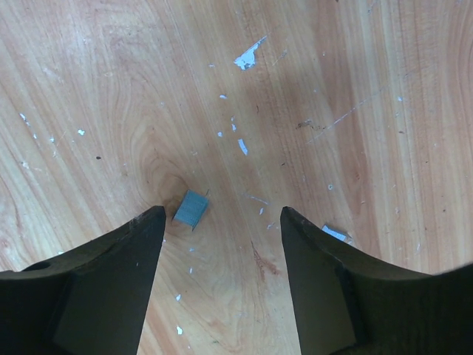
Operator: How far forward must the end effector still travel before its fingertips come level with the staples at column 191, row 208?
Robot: Approx. 0.005 meters.
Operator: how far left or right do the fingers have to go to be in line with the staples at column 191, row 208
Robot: Left 0.017 meters.
